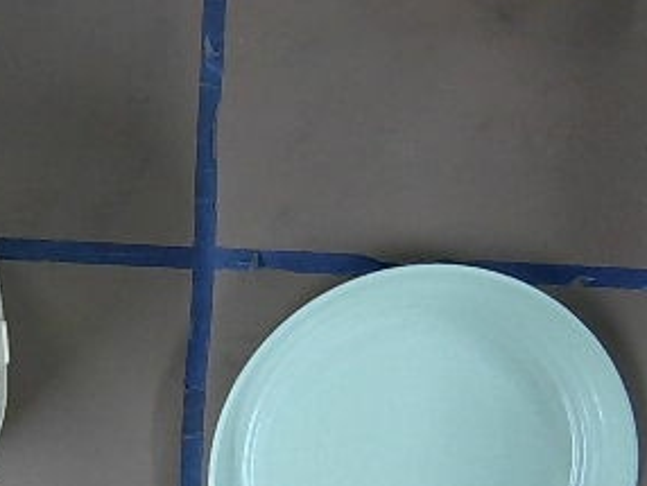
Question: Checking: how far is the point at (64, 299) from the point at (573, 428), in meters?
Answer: 0.247 m

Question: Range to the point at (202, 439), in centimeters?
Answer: 48.9 cm

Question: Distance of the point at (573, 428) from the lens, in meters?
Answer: 0.503 m

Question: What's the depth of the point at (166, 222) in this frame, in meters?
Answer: 0.476 m

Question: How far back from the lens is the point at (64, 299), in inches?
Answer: 18.6 in

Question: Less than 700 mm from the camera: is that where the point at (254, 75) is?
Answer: yep

